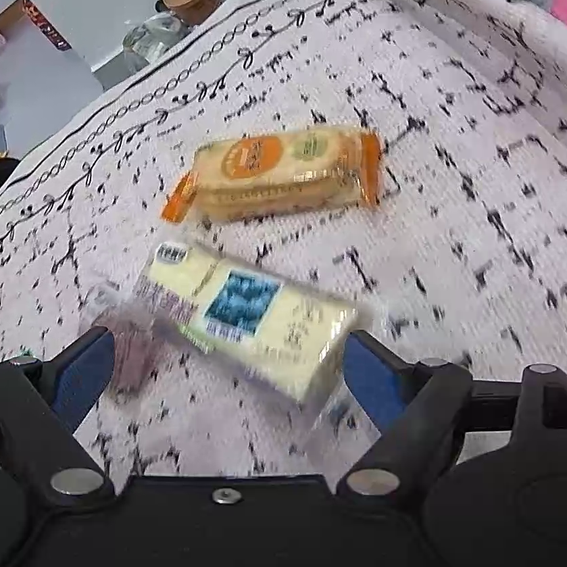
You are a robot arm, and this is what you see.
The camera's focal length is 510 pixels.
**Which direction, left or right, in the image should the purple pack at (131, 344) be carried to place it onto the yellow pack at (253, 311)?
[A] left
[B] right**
B

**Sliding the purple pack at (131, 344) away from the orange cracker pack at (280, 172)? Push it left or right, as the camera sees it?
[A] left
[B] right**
A

